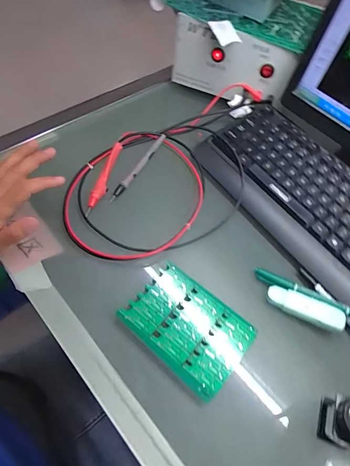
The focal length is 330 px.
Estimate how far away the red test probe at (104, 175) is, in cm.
44.8
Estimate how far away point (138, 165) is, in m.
0.469
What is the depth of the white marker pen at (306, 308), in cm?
38.4
